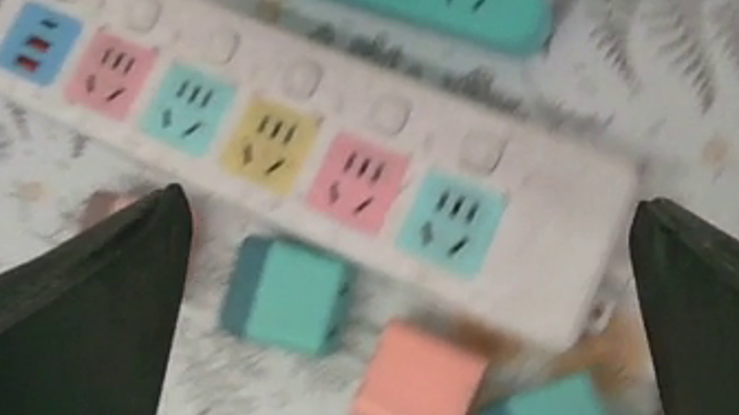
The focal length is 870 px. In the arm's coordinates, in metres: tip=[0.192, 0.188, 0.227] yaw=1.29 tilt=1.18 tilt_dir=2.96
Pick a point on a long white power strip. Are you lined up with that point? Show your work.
Long white power strip: pixel (294, 142)
Spot straight below the gripper: (522, 300)
Error right in the image ≈ -0.092 m
Error up in the image ≈ 0.064 m
Image right, in the arm's axes = (cos(yaw), sin(yaw)) = (cos(1.29), sin(1.29)) = (0.277, 0.961)
Image up, in the arm's axes = (-sin(yaw), cos(yaw)) = (-0.961, 0.277)
Move = error right × image right + error up × image up = -0.092 × (0.277, 0.961) + 0.064 × (-0.961, 0.277) = (-0.087, -0.071) m
Target = tip + move = (0.192, 0.188) + (-0.087, -0.071) = (0.105, 0.117) m
Length of the move = √((-0.087)² + (-0.071)²) = 0.112 m
Lined up (within 0.02 m)? 0.112 ≥ 0.02, so no
